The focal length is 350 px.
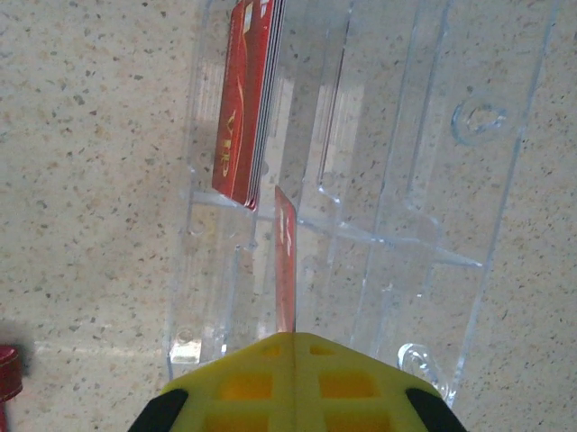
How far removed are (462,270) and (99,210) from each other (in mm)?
226

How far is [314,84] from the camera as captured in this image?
0.187 meters

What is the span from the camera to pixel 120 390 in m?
0.193

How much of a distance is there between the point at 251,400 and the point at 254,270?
14.1cm

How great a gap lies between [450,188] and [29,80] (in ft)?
0.760

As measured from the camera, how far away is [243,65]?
14.7 centimetres

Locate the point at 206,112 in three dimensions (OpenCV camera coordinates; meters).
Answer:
(-0.042, -0.053, 0.176)

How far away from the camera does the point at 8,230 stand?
16.3cm

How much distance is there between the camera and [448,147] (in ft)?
0.712

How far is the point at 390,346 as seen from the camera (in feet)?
0.777

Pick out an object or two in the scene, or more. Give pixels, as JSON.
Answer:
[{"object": "clear plastic tray", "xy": [406, 181]}]

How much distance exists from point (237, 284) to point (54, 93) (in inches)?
5.04

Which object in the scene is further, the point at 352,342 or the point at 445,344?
the point at 445,344

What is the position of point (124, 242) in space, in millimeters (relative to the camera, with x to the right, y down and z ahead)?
(-84, 12, 178)

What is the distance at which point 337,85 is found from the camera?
0.191 meters

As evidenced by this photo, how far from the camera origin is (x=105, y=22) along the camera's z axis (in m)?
0.157

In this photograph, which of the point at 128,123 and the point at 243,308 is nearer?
the point at 128,123

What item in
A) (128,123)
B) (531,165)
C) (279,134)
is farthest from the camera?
(531,165)
